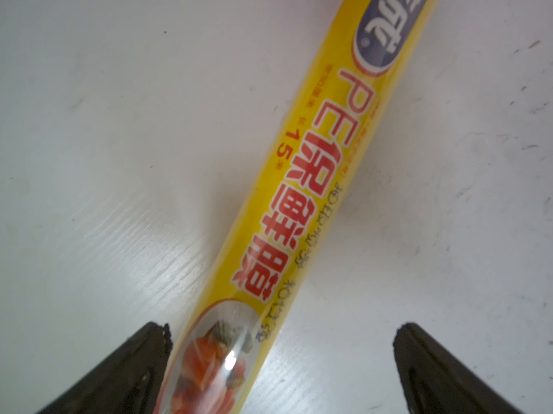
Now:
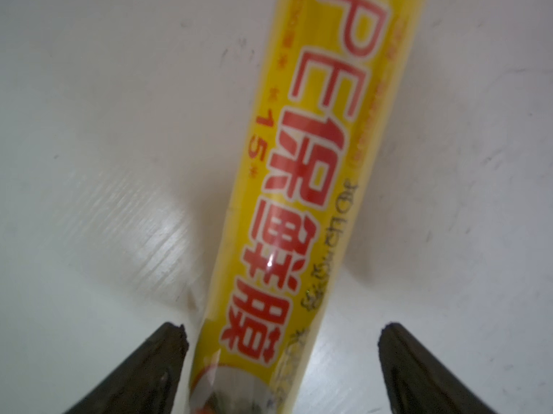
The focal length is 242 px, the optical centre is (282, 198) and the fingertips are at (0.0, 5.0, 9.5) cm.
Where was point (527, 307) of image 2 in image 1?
[500, 319]
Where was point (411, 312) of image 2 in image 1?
[402, 312]
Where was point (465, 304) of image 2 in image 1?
[448, 311]
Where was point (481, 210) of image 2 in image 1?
[457, 233]
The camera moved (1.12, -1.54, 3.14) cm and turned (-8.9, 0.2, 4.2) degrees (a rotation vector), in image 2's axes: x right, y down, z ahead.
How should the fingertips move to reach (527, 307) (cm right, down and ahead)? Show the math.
Match in image 1: (500, 319)
Lens distortion: small
With the camera's turn undone = (500, 319) rotated by (8.9, -0.2, -4.2) degrees = (493, 260)
Shift in y = 260 - 307 = -47 px
Pixels from centre = 260 - 198 = 62 px
Depth = (focal length * move down - pixels from centre * move ahead) / shift = (242 * (-1.54) - 62 * 3.14) / (-47) = (-372.68 - 194.68) / (-47) = -567.36 / (-47) = 12.1 cm
Right of the camera ~ 12.3 cm
Down from the camera ~ 5.1 cm
Offset = (right, down, depth) - fingertips = (12.3, 5.1, 12.1) - (0.0, 5.0, 9.5) = (12.3, 0.1, 2.6) cm
Between the fingers? no
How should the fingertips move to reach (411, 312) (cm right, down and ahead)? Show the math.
Match in image 1: (402, 312)
Lens distortion: small
With the camera's turn undone = (402, 312) rotated by (8.9, -0.2, -4.2) degrees = (401, 260)
Shift in y = 260 - 312 = -52 px
Pixels from centre = 260 - 198 = 62 px
Depth = (focal length * move down - pixels from centre * move ahead) / shift = (242 * (-1.54) - 62 * 3.14) / (-52) = (-372.68 - 194.68) / (-52) = -567.36 / (-52) = 10.9 cm
Right of the camera ~ 5.9 cm
Down from the camera ~ 4.8 cm
Offset = (right, down, depth) - fingertips = (5.9, 4.8, 10.9) - (0.0, 5.0, 9.5) = (5.9, -0.2, 1.4) cm
Between the fingers? no
